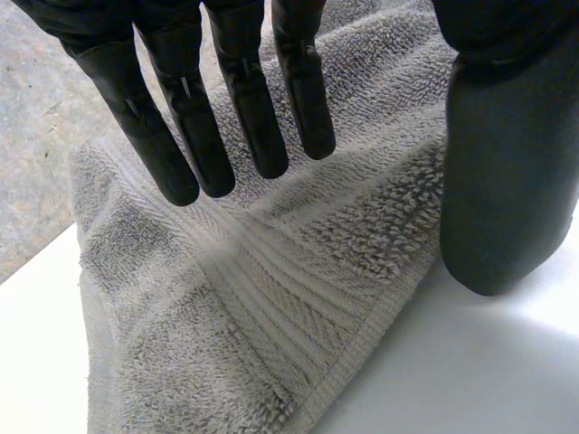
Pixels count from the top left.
Query: Find the depth of the spot at [326, 51].
Result: approx. 16.4 centimetres
Query: Does the spot at [13, 315] or the spot at [332, 74] sit farther from the camera?
Result: the spot at [13, 315]
Query: Could you tell me how far apart the spot at [326, 51] and the spot at [332, 74] really are?
Result: approx. 1.3 centimetres
